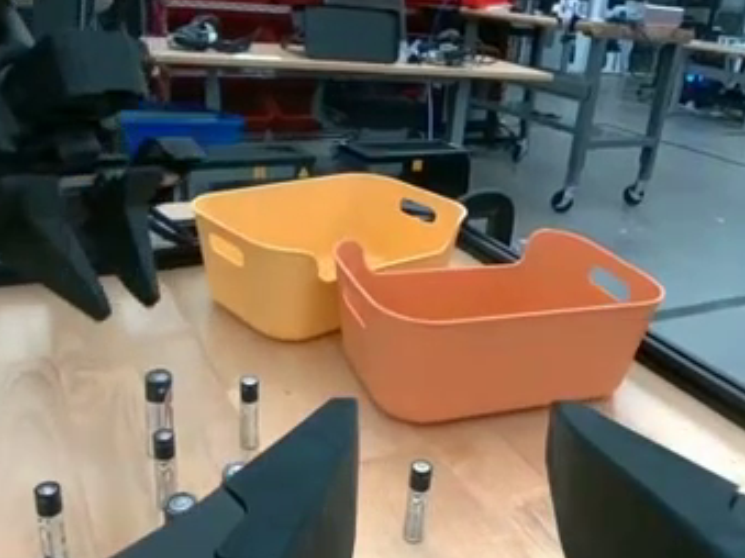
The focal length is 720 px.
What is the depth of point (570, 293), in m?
0.537
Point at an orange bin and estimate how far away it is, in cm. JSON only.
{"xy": [508, 337], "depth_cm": 42.7}
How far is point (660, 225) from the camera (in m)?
3.826
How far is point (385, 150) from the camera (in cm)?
272.3
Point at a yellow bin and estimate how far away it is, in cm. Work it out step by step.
Position in the image: (275, 227)
Edge pixels: (207, 275), (456, 233)
Size in the image = sqrt((456 - 207)^2 + (275 - 233)^2) = 253 px
True size: about 20.4 cm
Distance from the camera = focal length * true size / size in the image = 720 * 20.4 / 253 = 58.1 cm
